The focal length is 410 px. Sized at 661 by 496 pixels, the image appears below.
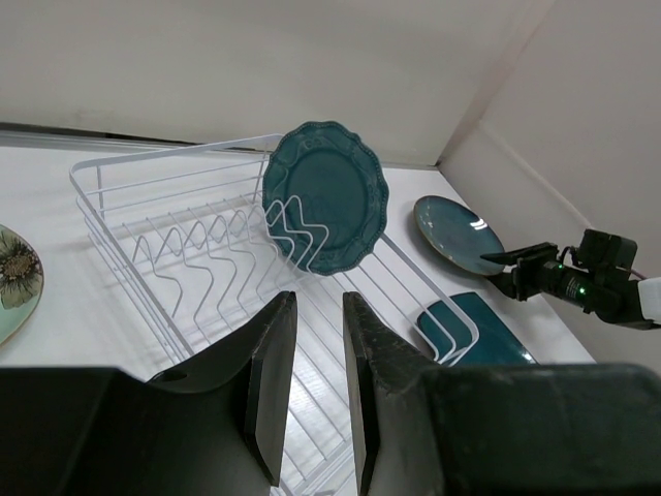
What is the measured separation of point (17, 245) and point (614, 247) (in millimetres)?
762

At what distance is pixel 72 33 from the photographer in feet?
1.660

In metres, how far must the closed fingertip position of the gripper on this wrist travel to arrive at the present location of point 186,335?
0.356

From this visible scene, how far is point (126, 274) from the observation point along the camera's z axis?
1.549 feet

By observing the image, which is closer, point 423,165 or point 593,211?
point 593,211

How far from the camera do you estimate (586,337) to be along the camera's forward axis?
0.812 metres

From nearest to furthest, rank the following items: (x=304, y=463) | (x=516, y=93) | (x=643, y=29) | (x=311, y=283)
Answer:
(x=304, y=463) < (x=311, y=283) < (x=643, y=29) < (x=516, y=93)

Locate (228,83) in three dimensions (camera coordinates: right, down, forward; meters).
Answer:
(-0.169, -0.276, 0.651)

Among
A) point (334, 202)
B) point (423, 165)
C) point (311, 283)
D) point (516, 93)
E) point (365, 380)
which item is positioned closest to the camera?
point (365, 380)

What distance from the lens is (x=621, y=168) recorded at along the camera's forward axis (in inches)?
29.18

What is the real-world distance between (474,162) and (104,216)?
832 mm

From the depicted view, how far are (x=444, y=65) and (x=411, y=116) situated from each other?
4.78 inches

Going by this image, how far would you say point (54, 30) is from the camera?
49.6cm

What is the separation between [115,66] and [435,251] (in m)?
0.602

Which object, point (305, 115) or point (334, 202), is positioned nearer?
point (334, 202)

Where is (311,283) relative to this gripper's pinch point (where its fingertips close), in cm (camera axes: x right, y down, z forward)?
(-2.6, 2.7, 44.0)

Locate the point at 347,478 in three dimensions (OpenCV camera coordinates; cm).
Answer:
(1.5, 23.2, 41.4)

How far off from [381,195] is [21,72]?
48.9 centimetres

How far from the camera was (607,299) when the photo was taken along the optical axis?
56.2 centimetres

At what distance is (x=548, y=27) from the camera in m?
0.817

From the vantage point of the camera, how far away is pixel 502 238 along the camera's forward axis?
0.951 metres

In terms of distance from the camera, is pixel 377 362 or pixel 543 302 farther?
pixel 543 302

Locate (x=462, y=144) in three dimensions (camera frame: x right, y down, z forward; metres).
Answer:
(0.330, -0.281, 1.033)

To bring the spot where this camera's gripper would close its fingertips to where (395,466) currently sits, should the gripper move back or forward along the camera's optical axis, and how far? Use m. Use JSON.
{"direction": "back", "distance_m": 0.093}

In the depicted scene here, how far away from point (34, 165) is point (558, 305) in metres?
0.954

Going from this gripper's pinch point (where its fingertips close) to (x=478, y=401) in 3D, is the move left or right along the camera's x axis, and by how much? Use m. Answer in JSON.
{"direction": "right", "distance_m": 0.017}

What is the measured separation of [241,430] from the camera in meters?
0.068
